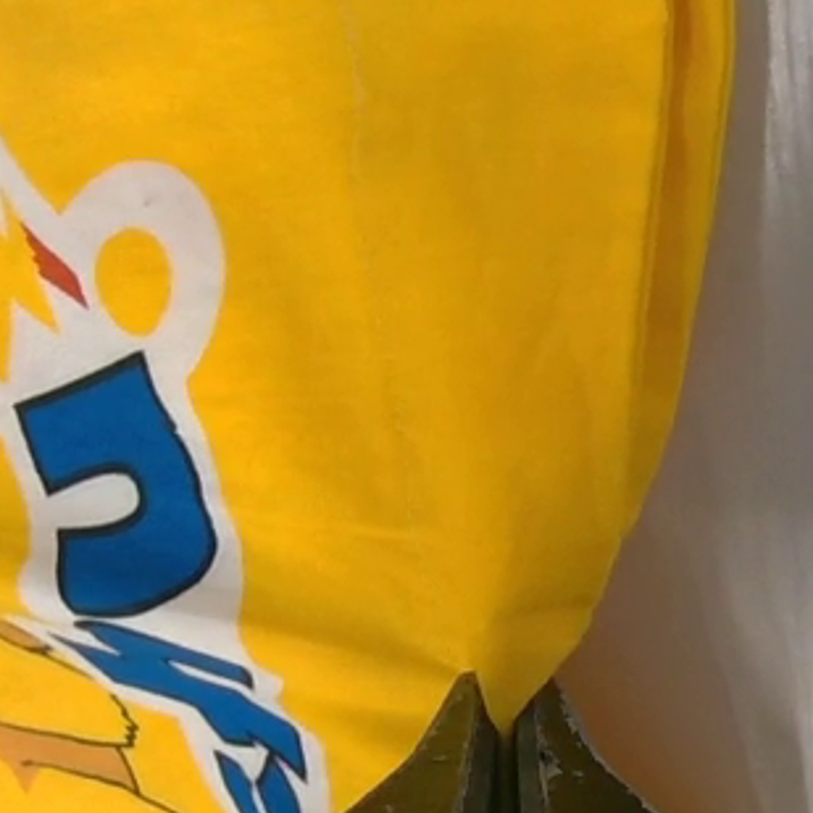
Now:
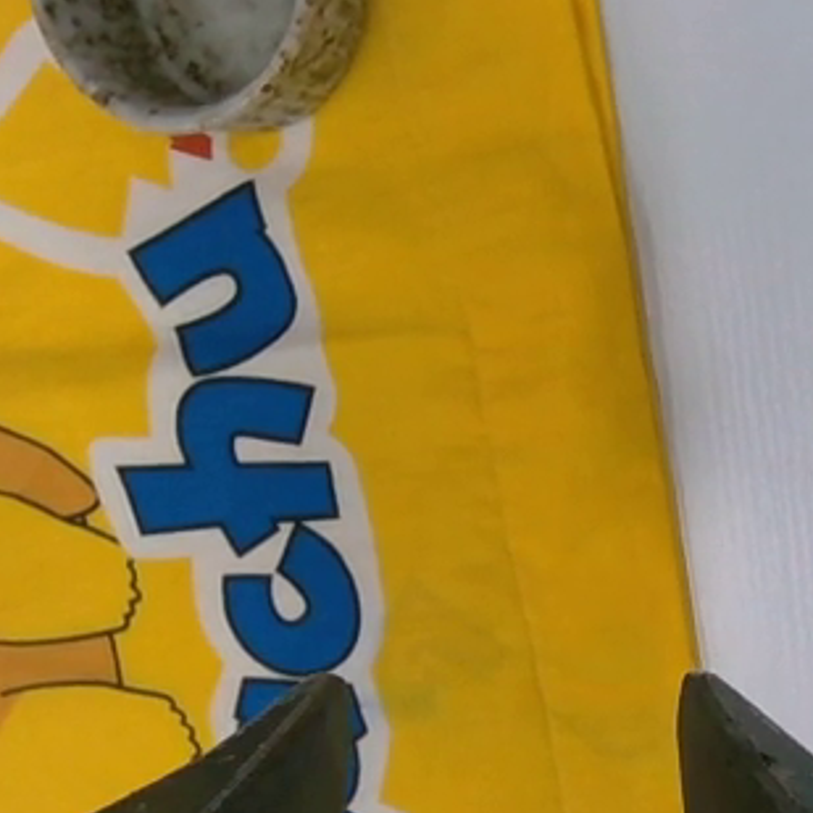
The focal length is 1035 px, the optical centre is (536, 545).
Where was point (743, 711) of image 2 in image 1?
on the gripper
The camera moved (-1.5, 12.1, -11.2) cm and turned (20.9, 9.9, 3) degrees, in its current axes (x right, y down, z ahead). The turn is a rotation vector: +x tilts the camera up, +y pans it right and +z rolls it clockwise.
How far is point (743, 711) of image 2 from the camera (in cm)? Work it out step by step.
In image 1: it moves with the camera, so can't triangulate
Depth by eye ≈ 12.3 cm
